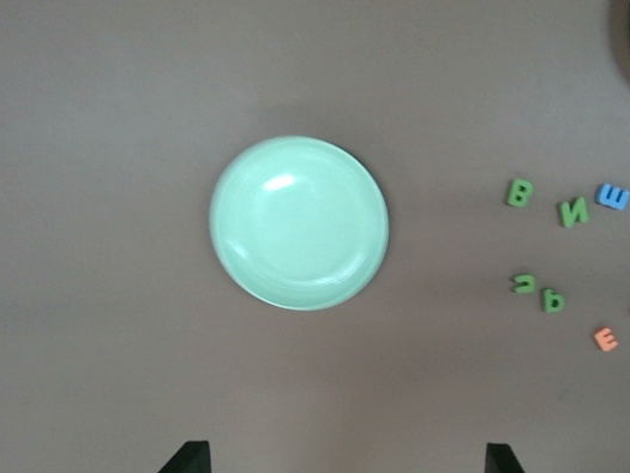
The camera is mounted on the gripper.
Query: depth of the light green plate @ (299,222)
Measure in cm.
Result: 55.9 cm
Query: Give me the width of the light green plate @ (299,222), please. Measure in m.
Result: 0.202 m
